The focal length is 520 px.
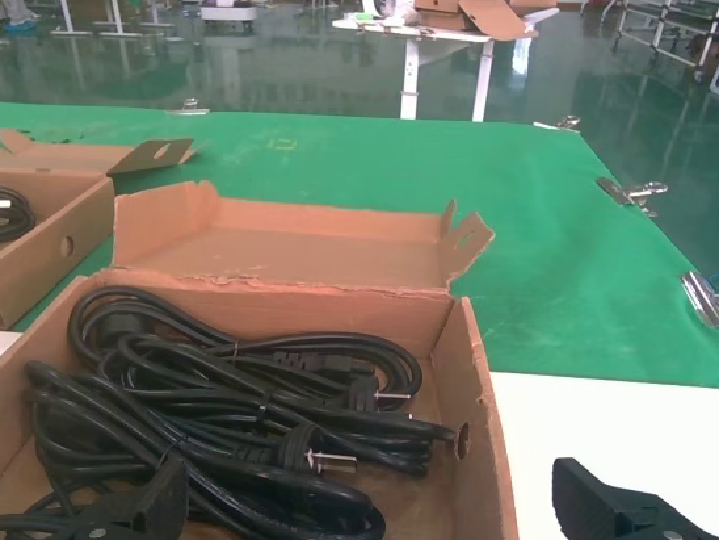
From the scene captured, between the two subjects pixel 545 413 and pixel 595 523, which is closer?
pixel 595 523

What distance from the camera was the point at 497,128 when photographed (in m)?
0.777

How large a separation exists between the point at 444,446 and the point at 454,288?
169 mm

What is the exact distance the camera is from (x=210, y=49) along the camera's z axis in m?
4.284

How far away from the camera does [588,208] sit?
560mm

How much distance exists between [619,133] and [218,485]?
3.260 meters

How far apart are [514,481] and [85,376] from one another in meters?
0.233

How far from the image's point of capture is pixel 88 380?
0.263 metres

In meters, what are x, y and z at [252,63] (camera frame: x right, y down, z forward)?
(-0.827, -1.592, 3.919)

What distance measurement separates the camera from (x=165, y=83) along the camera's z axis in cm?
353.4

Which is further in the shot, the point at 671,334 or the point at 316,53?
the point at 316,53

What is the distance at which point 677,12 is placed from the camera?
4044 millimetres

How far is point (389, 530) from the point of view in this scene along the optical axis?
0.245 m

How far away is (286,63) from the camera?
3928mm

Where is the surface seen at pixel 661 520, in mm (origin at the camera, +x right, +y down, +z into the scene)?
(62, 52, 108)

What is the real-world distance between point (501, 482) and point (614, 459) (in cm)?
11.9

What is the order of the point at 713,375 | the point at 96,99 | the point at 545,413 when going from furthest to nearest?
the point at 96,99 → the point at 713,375 → the point at 545,413

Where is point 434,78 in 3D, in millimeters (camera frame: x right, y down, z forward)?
(525, -1343, 3602)

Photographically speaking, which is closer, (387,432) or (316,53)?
(387,432)

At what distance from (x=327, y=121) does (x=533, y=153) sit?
1.002 ft

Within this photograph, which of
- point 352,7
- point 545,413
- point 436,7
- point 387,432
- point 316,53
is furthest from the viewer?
point 352,7

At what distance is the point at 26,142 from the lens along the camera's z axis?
673 millimetres

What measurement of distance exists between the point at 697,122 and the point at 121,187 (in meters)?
3.568
